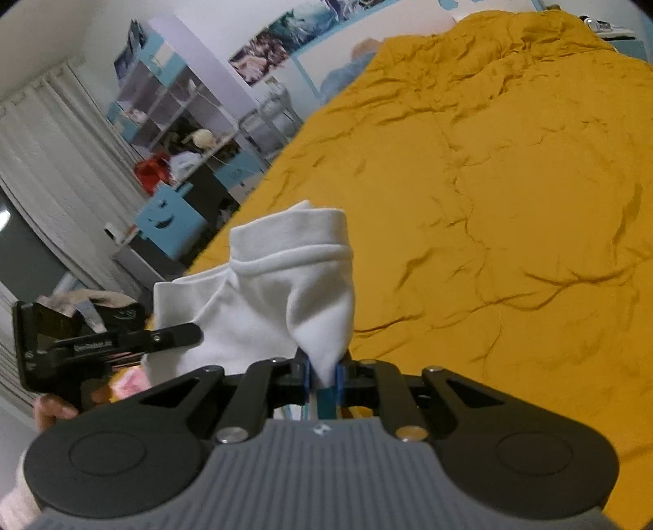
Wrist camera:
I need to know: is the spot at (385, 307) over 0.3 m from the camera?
yes
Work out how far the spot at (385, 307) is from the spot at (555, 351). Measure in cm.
23.1 cm
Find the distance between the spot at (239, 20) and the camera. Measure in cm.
154.4 cm
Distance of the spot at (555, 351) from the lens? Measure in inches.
8.7 in
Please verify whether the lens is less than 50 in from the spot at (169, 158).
no
